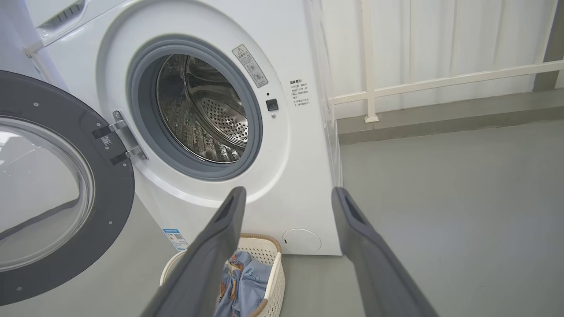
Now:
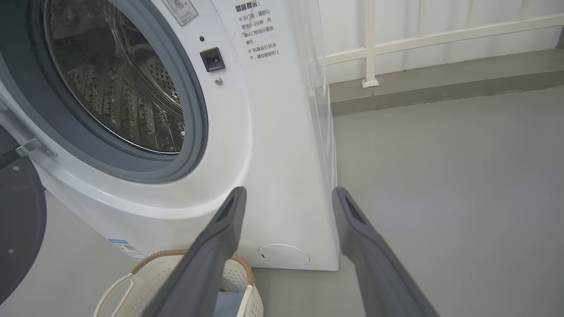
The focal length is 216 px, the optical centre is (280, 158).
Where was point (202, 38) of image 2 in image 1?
[268, 94]
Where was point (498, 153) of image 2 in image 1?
[475, 176]
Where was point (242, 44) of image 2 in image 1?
[291, 98]
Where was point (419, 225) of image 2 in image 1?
[407, 227]
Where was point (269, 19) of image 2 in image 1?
[306, 88]
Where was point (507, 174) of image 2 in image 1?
[480, 191]
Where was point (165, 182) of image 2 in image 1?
[222, 181]
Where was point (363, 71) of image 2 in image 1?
[366, 109]
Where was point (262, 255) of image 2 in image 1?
[285, 241]
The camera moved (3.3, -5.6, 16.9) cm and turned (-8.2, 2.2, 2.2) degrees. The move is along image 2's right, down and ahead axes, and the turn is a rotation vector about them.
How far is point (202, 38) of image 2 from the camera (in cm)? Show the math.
Same point in image 1: (268, 94)
Lens distortion: small
Corrected for the turn = (268, 94) rotated by (8.2, -2.2, -2.2) degrees = (256, 59)
Disparity in x = 256 - 202 = 54 px
Pixels from centre = 256 - 280 = -24 px
Depth = (focal length · move right - pixels from centre · move ahead) / disparity = (216 · 3.3 - (-24) · 16.9) / 54 = (712.8 - (-405.6)) / 54 = 1118.4 / 54 = 20.7 cm
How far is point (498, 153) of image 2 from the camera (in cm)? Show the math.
Same point in image 1: (475, 176)
Lens distortion: too large to triangulate
Estimated depth ≈ 57.9 cm
